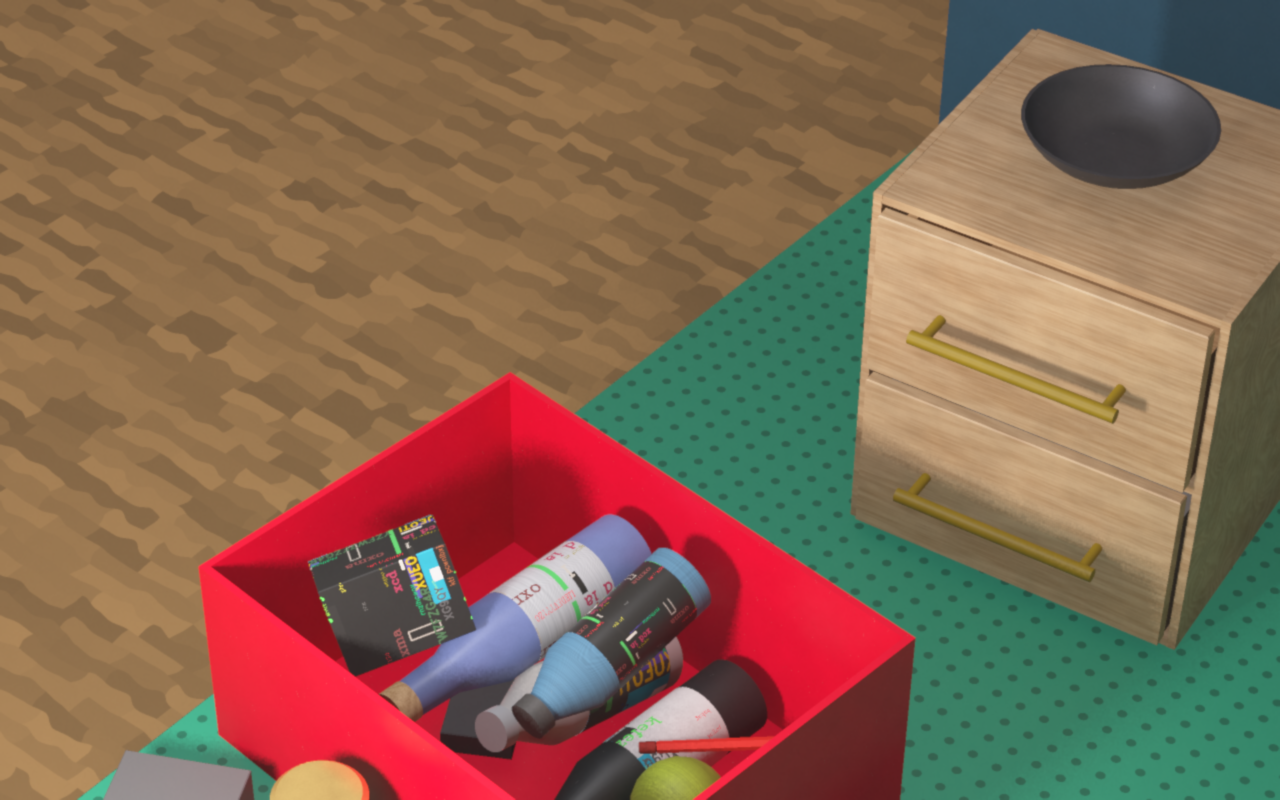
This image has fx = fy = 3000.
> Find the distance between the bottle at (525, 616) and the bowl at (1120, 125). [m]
about 0.58m
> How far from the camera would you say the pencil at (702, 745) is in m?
about 2.10m
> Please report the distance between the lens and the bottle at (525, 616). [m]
about 2.11m
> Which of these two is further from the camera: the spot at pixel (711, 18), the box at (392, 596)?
the spot at pixel (711, 18)
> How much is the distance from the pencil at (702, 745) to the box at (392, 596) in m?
about 0.24m
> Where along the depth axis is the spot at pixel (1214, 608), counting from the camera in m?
about 2.31m
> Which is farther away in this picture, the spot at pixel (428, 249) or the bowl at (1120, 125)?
the spot at pixel (428, 249)
